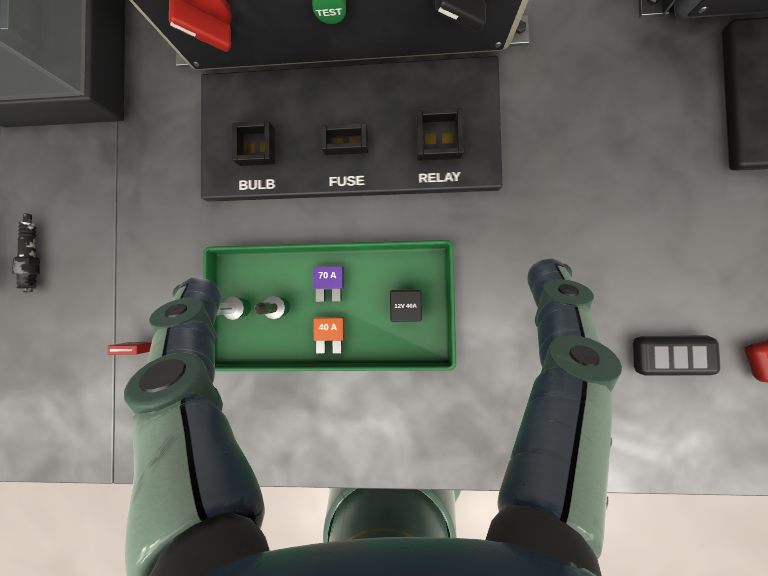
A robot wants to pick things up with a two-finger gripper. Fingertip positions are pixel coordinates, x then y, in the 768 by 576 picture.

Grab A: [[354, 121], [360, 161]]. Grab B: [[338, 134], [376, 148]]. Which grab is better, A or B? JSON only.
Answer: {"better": "A", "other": "finger_hits_object"}

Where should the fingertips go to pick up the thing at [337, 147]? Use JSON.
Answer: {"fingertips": [[346, 119], [346, 164]]}

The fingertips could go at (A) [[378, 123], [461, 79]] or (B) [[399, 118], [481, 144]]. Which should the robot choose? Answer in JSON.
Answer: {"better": "B", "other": "misses"}

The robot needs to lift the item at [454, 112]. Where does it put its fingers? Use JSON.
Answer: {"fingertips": [[406, 138], [472, 136]]}

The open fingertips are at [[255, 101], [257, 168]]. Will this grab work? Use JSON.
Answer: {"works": false, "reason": "blocked"}

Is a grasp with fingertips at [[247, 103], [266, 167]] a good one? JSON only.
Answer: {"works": false, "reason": "blocked"}

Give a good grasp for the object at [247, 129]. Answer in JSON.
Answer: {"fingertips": [[228, 147], [285, 145]]}

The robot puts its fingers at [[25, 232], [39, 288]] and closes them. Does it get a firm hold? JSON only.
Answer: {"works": false, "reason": "too_narrow"}

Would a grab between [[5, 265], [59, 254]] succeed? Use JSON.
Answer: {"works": true}

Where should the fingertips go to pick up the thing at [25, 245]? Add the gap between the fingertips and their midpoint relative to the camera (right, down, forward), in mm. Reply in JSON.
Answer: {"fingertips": [[8, 256], [58, 253]], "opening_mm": 57, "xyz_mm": [-372, -35, 338]}

